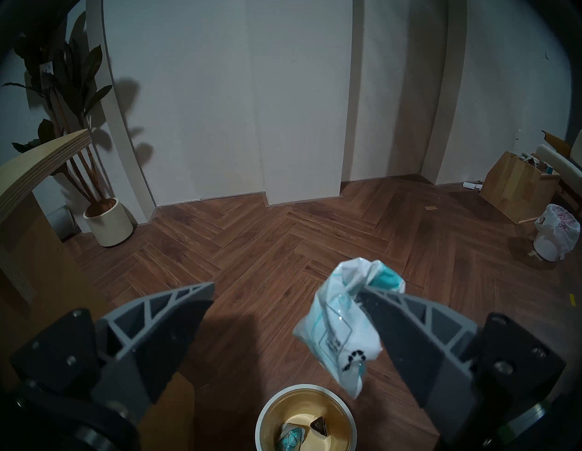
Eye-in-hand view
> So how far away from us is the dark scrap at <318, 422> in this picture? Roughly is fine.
Close to 49 cm.
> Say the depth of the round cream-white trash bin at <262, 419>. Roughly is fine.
The camera is 41 cm from the round cream-white trash bin at <262, 419>.
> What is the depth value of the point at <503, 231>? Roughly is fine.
117 cm from the camera.
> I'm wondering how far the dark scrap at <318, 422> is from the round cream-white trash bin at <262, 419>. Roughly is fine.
About 18 cm apart.
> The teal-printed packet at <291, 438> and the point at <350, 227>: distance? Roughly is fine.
About 99 cm.
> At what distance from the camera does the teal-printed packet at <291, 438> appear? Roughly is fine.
48 cm.
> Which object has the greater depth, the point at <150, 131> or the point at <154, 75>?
I'd go with the point at <150, 131>.
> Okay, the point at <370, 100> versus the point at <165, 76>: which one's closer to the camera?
Should be the point at <165, 76>.
